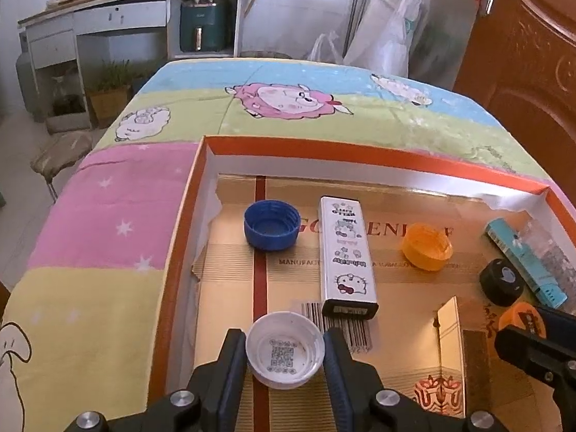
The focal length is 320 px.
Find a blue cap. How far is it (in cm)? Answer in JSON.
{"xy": [270, 225], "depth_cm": 17.0}
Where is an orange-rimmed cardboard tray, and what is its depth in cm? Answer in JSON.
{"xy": [341, 145], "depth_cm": 19.3}
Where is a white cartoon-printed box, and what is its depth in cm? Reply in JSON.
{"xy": [347, 256], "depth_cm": 15.3}
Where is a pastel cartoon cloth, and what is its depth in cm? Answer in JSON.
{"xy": [289, 96], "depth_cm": 31.8}
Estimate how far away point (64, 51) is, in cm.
105.2
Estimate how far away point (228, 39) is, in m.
1.264
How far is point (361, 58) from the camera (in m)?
1.157
